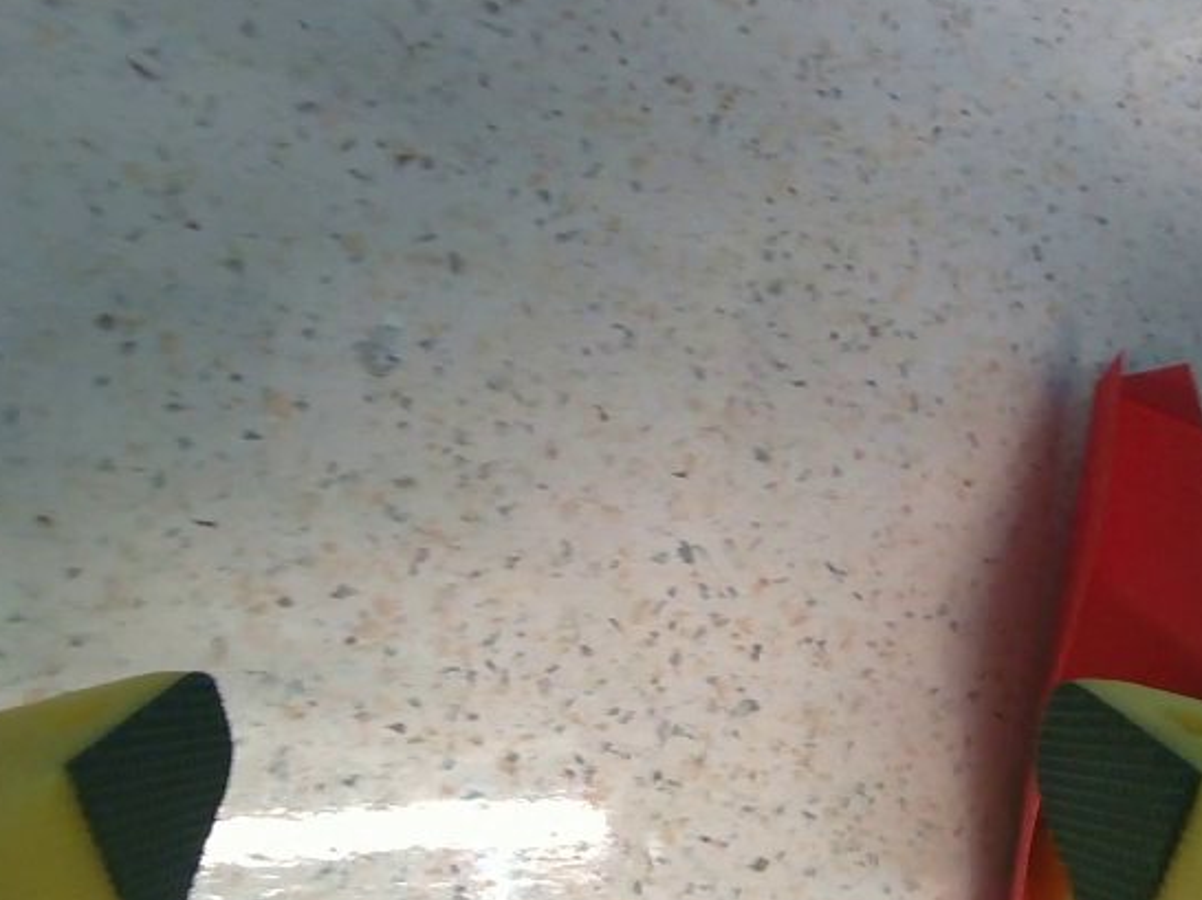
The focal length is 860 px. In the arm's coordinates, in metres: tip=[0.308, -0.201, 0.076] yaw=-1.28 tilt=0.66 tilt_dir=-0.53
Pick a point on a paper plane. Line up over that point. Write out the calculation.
Paper plane: pixel (1192, 542)
Spot straight below the gripper: (446, 585)
Gap right in the picture ≈ 0.185 m
Gap up in the picture ≈ -0.005 m (measured parallel to the ground, though from here the point appears above the landing spot)
Picture right, in the arm's axes = (cos(yaw), sin(yaw)) = (cos(-1.28), sin(-1.28)) = (0.287, -0.958)
Picture up, in the arm's axes = (-sin(yaw), cos(yaw)) = (0.958, 0.287)
Move = gap right × picture right + gap up × picture up = 0.185 × (0.287, -0.958) + (-0.005) × (0.958, 0.287) = (0.048, -0.179) m
New position = tip + move = (0.308, -0.201) + (0.048, -0.179) = (0.356, -0.380) m
Length of the move = √(0.048² + (-0.179)²) = 0.185 m
Lined up already (within 0.02 m)? 0.185 ≥ 0.02, so no
